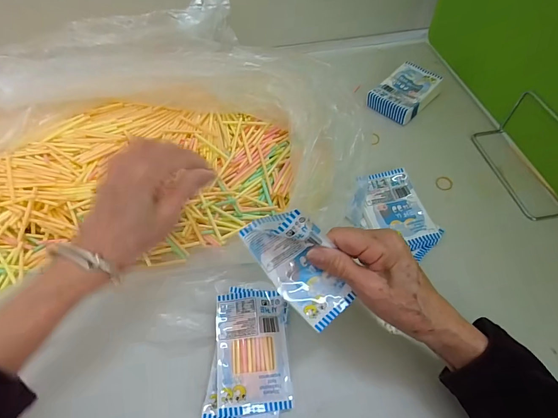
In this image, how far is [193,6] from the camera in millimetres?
505

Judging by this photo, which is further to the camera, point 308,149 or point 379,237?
point 308,149

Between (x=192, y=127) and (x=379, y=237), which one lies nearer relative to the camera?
(x=379, y=237)

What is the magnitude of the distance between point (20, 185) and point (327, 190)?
13.06 inches

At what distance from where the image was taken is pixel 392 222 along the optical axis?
0.40 metres

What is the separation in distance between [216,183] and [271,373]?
21.8cm

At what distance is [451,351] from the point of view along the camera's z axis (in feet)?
0.83

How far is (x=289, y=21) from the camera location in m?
0.82

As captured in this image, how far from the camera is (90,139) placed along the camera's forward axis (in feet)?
1.33

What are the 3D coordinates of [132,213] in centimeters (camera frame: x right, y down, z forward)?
(-10.4, 0.3, 23.9)

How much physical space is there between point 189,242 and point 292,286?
0.15 m

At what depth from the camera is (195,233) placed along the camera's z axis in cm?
37.6

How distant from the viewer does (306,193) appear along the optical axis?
1.135 ft

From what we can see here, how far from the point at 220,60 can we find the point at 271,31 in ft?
1.63

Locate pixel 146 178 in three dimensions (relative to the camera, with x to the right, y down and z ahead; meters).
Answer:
(-0.096, -0.022, 0.244)

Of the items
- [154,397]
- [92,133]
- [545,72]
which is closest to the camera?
[154,397]

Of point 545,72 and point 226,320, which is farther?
point 545,72

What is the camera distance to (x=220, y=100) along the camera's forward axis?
0.45 metres

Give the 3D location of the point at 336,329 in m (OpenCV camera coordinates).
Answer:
(0.057, 0.120, 0.334)

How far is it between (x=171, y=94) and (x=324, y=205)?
25.4 centimetres

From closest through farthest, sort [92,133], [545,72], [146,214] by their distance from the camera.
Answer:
[146,214]
[92,133]
[545,72]

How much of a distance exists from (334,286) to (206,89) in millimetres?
301

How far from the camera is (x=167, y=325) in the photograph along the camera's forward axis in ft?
1.09
